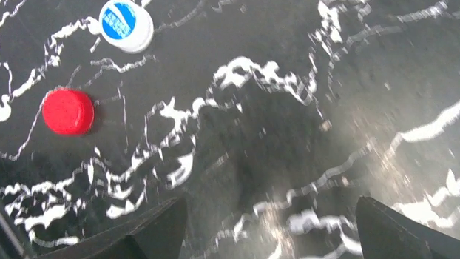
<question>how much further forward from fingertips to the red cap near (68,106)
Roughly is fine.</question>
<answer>Moving straight along its axis, the tool tip reaches the level of the red cap near (68,106) after 9cm.</answer>
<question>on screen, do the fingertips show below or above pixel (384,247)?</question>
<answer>The fingertips appear above pixel (384,247) in the photo.</answer>
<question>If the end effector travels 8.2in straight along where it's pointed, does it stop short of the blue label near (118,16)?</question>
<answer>Nope</answer>
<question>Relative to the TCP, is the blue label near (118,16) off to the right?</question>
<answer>Nope</answer>
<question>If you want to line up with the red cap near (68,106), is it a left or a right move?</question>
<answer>The red cap near (68,106) is positioned to the gripper's left.</answer>
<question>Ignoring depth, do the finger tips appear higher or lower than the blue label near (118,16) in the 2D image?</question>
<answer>The finger tips are lower in the 2D image.</answer>
